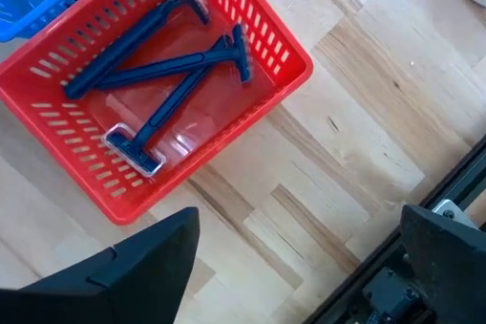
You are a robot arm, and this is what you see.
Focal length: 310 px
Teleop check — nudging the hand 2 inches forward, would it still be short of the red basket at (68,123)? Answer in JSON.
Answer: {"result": true}
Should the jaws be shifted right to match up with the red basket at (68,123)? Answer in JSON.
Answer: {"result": false}
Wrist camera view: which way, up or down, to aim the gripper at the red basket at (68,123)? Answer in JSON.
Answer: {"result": "up"}
